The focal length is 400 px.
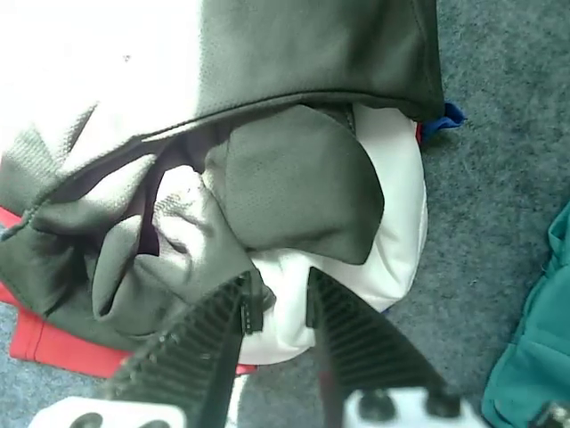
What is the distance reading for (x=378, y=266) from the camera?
0.191 m

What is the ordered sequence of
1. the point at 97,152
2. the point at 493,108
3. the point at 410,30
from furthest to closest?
the point at 493,108
the point at 410,30
the point at 97,152

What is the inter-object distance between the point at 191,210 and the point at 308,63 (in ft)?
0.217

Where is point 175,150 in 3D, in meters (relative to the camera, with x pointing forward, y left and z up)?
(0.147, 0.039, 0.024)

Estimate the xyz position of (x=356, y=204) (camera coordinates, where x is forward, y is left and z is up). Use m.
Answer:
(0.139, -0.025, 0.004)

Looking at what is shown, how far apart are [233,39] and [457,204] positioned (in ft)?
0.581

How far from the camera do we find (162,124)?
0.420 ft

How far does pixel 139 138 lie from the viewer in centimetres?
12.9

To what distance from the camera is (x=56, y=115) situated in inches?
5.47

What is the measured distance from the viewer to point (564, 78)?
238 millimetres

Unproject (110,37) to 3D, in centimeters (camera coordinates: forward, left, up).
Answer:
(13.7, 5.9, 6.0)

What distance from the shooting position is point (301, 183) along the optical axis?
13.7 centimetres

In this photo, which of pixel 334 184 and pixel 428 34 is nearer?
pixel 334 184

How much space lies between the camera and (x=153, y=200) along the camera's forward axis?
15.4cm

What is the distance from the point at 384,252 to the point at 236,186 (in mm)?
83

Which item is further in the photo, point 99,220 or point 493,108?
point 493,108

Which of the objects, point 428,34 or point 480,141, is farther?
point 480,141

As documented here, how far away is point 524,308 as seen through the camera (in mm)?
253

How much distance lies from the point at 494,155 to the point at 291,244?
16.7 centimetres

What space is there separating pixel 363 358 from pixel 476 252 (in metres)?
0.191

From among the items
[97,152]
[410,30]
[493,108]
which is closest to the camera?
[97,152]

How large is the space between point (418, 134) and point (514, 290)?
0.121 m

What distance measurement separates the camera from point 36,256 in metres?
0.148
